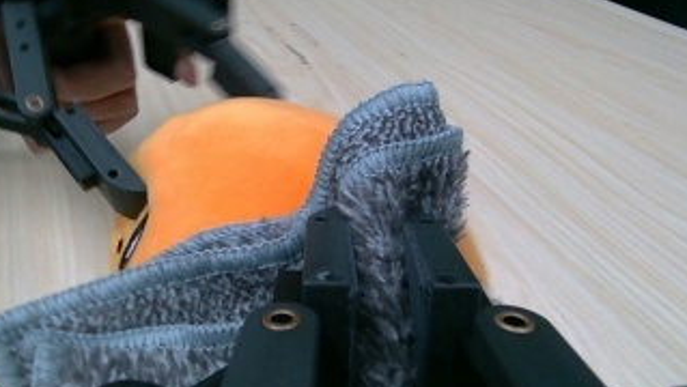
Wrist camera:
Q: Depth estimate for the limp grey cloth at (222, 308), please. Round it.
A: roughly 10 centimetres
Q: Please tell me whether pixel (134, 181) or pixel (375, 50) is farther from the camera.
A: pixel (375, 50)
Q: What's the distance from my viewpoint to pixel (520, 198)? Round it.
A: roughly 28 centimetres
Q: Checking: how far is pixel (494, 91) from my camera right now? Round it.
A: roughly 37 centimetres
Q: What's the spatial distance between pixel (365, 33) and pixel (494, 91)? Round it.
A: roughly 14 centimetres
